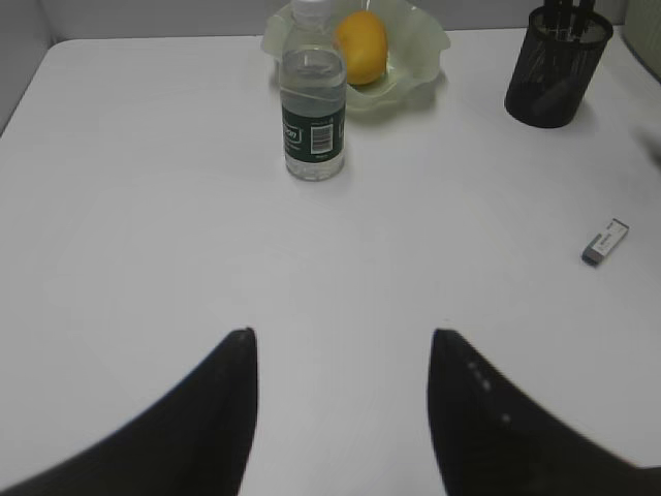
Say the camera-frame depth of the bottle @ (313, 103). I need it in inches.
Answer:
It's roughly 17.0 in from the lens.
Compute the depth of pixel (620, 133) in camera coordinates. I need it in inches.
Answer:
The depth is 21.8 in.
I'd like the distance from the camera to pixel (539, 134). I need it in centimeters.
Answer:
54.9 cm, roughly.
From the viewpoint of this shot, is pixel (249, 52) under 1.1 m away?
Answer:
yes
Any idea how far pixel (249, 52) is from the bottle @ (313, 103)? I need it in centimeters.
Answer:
Around 26.8 cm.
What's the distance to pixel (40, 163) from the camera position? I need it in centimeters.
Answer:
It's 50.8 cm away.
